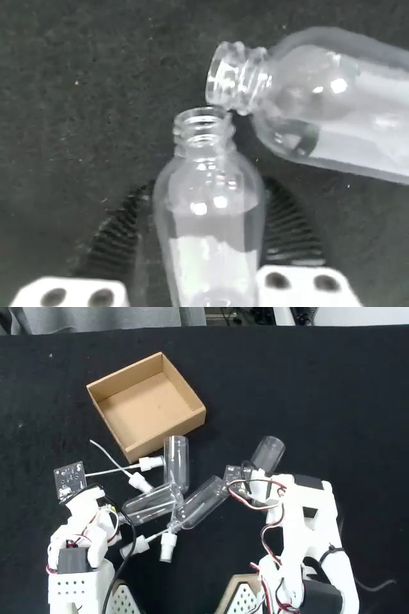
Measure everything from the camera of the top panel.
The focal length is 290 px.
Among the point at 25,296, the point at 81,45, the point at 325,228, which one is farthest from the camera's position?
the point at 325,228

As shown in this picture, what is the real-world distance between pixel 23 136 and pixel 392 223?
182 millimetres

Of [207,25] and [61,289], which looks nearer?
[61,289]

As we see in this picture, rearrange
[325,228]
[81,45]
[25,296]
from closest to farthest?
[25,296], [81,45], [325,228]

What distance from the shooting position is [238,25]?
102 mm

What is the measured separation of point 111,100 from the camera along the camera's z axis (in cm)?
10.8

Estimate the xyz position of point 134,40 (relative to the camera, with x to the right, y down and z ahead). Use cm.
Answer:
(-2.3, -3.8, 10.0)

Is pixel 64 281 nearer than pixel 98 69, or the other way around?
pixel 64 281

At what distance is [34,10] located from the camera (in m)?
0.092

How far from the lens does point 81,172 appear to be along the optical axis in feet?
0.391

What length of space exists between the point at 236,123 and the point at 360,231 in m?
0.098

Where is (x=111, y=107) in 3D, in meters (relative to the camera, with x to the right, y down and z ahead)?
(-0.034, -0.016, 0.109)

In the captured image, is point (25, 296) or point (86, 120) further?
point (86, 120)

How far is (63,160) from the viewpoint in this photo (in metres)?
0.116

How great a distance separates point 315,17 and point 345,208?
0.309 ft

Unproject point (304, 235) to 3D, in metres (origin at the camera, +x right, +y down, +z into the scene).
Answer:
(0.033, 0.027, 0.093)

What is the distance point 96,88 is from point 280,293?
0.089 metres

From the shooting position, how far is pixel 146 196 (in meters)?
0.117

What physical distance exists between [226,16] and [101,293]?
0.307ft

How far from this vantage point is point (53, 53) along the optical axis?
98 millimetres

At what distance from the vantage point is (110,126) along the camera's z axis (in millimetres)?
112

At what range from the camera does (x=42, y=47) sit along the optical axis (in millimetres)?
97

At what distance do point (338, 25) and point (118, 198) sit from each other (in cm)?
11.1
